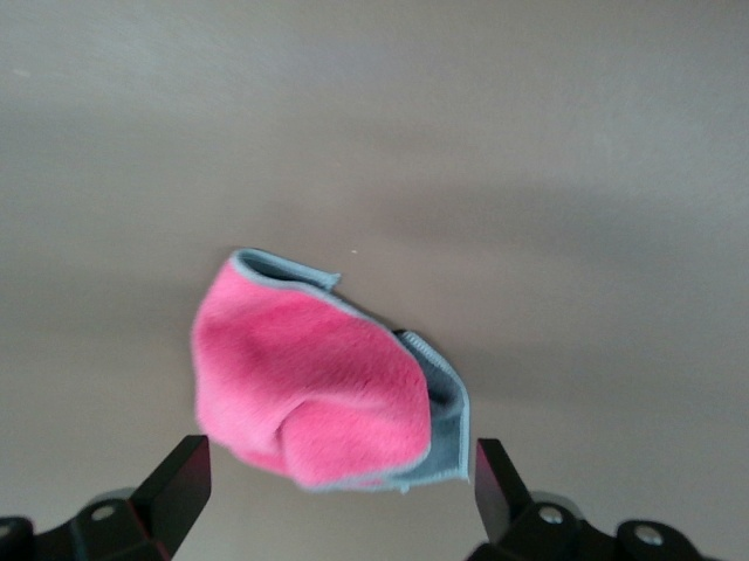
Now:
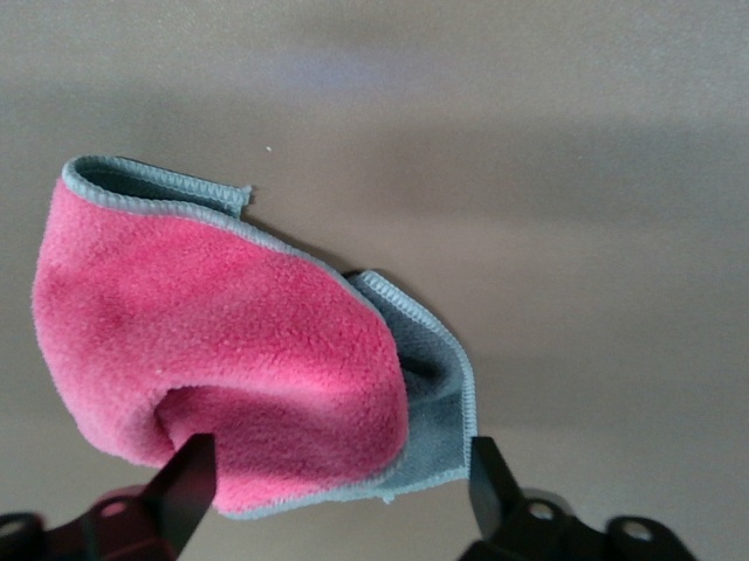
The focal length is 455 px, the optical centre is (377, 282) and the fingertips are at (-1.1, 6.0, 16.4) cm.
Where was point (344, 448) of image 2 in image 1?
[393, 445]
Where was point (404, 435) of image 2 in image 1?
[428, 441]
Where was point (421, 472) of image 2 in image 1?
[430, 470]
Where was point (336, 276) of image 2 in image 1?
[391, 334]
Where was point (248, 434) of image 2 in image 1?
[333, 432]
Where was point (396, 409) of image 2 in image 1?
[426, 422]
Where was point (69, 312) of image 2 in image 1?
[225, 348]
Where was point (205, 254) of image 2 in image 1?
[311, 316]
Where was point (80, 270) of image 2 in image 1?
[227, 320]
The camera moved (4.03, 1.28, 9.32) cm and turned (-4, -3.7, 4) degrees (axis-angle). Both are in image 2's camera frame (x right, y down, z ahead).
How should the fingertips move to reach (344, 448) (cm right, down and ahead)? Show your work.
Match in image 1: (393, 445)
Lens distortion: small
Without the rotation = (393, 445) rotated by (4, 3.7, -4) degrees = (432, 408)
Shift in x = 432 - 344 = 88 px
Pixels from centre = 432 - 377 = 55 px
Depth = (focal length * move right - pixels from centre * move ahead) / shift = (455 * 4.03 - 55 * 9.32) / 88 = (1833.65 - 512.6) / 88 = 1321.05 / 88 = 15.0 cm
Right of the camera = (x - centre x) * depth / focal length = (344 - 377) * 15.0 / 455 = -1.1 cm
Down from the camera = (y - centre y) * depth / focal length = (448 - 282) * 15.0 / 455 = 5.5 cm
From the fingertips = (right, down, depth) - fingertips = (-1.1, 5.5, 15.0) - (-1.1, 6.0, 16.4) = (0.0, -0.5, -1.4) cm
Would the fingertips close on that exact spot? yes
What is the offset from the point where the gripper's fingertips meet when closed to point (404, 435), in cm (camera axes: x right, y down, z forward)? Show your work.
Match in image 1: (428, 441)
Lens distortion: small
Without the rotation = (428, 441) rotated by (4, 3.7, -4) degrees = (466, 403)
Shift in x = 466 - 404 = 62 px
Pixels from centre = 466 - 377 = 89 px
Depth = (focal length * move right - pixels from centre * move ahead) / shift = (455 * 4.03 - 89 * 9.32) / 62 = (1833.65 - 829.48) / 62 = 1004.17 / 62 = 16.2 cm
Right of the camera = (x - centre x) * depth / focal length = (404 - 377) * 16.2 / 455 = 1.0 cm
Down from the camera = (y - centre y) * depth / focal length = (435 - 282) * 16.2 / 455 = 5.4 cm
From the fingertips = (right, down, depth) - fingertips = (1.0, 5.4, 16.2) - (-1.1, 6.0, 16.4) = (2.1, -0.6, -0.2) cm
Would the fingertips close on that exact spot? maybe
